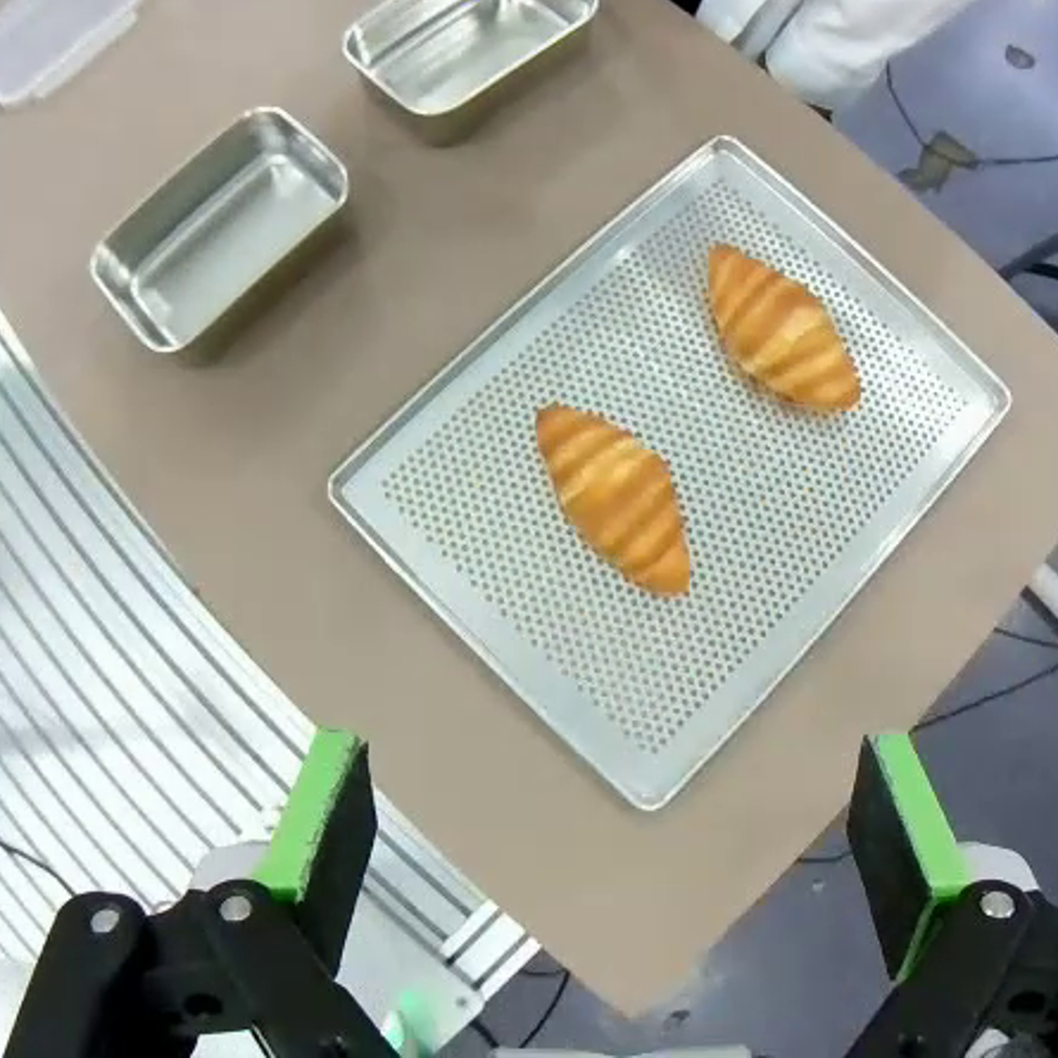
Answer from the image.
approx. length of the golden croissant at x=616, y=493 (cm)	12.2
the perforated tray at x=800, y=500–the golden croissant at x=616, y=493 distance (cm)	13.9
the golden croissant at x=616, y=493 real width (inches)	2.7
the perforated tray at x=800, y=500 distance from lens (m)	0.586
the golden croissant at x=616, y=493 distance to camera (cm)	52.9
